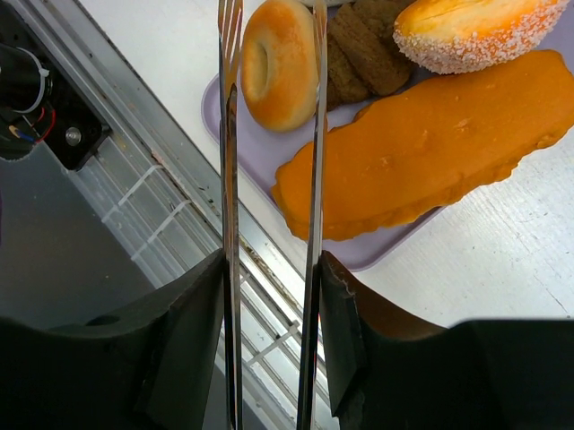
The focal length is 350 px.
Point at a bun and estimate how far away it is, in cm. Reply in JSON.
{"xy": [449, 36], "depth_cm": 19.4}
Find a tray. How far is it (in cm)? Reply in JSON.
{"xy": [264, 150], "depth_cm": 32.6}
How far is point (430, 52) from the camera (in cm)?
20.6
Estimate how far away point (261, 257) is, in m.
0.349
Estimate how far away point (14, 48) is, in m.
0.348
